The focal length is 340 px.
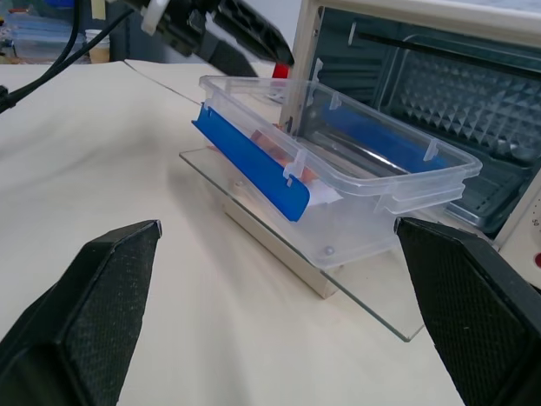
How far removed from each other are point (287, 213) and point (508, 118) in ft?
1.11

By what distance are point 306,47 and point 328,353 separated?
0.30 metres

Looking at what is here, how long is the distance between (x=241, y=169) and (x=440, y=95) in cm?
33.3

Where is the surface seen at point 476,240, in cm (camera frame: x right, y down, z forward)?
(4.5, 0.8, 7.5)

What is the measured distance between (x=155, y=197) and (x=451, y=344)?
0.921ft

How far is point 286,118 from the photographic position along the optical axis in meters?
0.40

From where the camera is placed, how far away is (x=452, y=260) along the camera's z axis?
74mm

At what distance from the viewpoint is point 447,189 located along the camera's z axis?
0.742 feet

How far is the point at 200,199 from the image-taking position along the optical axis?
318 millimetres

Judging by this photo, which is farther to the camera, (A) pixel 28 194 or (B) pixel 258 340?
(A) pixel 28 194

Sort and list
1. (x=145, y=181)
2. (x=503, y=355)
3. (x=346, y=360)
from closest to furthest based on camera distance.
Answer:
(x=503, y=355) < (x=346, y=360) < (x=145, y=181)

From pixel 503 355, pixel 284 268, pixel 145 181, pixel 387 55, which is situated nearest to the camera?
pixel 503 355

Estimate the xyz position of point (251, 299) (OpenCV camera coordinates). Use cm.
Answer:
(-1.3, 6.5, 23.0)

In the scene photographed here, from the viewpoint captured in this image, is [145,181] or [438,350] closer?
[438,350]

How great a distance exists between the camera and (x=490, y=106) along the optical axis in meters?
0.41

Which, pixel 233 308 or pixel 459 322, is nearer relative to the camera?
pixel 459 322

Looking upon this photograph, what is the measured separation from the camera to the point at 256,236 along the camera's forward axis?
0.930 ft

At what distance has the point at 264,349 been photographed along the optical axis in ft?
0.66

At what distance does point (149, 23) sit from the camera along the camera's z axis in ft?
0.80

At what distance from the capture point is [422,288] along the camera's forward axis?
8.7 centimetres

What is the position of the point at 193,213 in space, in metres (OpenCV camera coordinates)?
(-0.068, 0.009, 0.300)

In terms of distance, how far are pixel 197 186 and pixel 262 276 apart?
0.13m

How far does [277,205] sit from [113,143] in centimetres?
26.1
